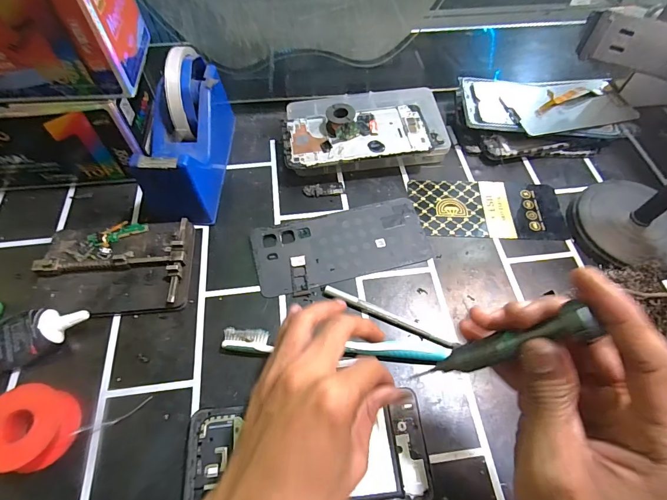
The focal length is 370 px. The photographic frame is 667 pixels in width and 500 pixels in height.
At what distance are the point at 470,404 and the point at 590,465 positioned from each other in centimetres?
13.1

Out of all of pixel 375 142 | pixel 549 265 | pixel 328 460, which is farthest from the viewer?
pixel 375 142

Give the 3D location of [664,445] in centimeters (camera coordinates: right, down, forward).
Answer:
(12.8, 7.6, 14.3)

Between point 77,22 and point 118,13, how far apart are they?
0.154 feet

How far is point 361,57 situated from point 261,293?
0.280m

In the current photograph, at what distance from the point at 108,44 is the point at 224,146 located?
14.2 centimetres

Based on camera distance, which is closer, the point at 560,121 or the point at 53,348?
the point at 53,348

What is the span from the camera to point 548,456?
0.522 feet

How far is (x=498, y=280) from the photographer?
34.0 centimetres

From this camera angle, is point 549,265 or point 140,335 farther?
point 549,265

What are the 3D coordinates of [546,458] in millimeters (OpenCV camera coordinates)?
(92, 90, 159)

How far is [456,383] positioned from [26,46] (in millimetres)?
415

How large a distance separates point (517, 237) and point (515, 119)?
13.6cm

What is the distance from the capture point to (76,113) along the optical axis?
319 millimetres

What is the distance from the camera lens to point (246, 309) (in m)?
0.322

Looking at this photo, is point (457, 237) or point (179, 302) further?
point (457, 237)

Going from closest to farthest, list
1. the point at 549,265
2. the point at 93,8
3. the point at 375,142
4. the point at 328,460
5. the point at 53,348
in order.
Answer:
the point at 328,460, the point at 93,8, the point at 53,348, the point at 549,265, the point at 375,142

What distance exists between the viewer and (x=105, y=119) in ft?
1.076

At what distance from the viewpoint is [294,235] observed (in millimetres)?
357

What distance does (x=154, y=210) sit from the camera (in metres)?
0.354

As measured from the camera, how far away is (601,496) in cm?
15.1

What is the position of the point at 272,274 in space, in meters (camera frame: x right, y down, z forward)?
(-0.056, 0.022, 0.339)

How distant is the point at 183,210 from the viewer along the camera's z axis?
0.346m
